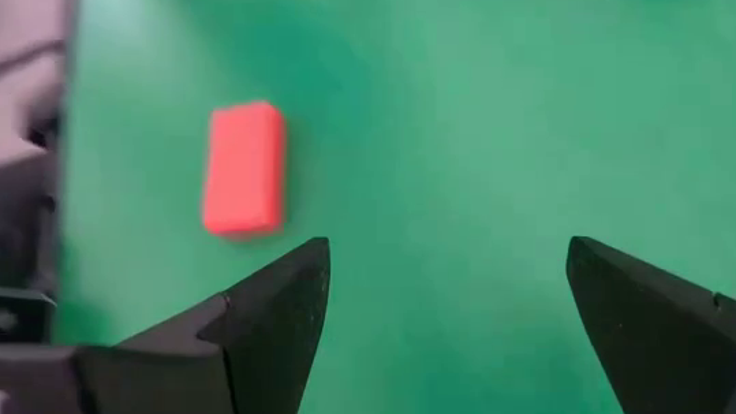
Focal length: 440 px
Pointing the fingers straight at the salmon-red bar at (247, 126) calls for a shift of 3.2 in left and 0.3 in up.
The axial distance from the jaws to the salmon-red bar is 4.0 in.
